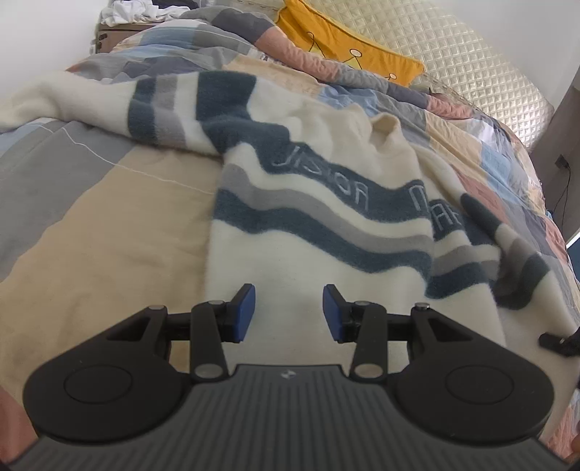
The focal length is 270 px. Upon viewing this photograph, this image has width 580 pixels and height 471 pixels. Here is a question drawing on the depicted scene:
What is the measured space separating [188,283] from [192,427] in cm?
16.3

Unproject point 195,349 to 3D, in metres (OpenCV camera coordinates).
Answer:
(-0.027, 0.035, 0.069)

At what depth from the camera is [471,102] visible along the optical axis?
102.3cm

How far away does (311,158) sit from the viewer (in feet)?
1.09

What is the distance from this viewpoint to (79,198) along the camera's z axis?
20.4 cm

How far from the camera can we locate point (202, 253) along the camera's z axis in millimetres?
215

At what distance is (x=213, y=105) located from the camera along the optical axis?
0.34 meters

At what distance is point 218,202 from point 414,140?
574 mm

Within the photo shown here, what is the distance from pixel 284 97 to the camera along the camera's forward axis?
17.20 inches

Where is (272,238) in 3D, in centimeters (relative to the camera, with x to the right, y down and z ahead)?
(-1.5, 0.9, 21.3)

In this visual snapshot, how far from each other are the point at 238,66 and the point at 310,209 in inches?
19.67

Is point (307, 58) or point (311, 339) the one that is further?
point (307, 58)

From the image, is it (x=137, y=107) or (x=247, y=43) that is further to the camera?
(x=247, y=43)

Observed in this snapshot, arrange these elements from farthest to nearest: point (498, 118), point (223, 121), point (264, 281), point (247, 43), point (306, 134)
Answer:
point (498, 118)
point (247, 43)
point (306, 134)
point (223, 121)
point (264, 281)

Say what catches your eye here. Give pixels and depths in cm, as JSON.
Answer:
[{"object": "patchwork bed", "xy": [102, 225], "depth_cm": 19.9}, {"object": "yellow pillow", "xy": [348, 47], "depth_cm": 86.6}, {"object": "sweater", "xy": [326, 232], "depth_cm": 23.9}]

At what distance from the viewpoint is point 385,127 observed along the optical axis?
50.0 cm

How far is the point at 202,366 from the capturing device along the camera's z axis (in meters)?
0.06

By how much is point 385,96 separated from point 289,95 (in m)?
0.36
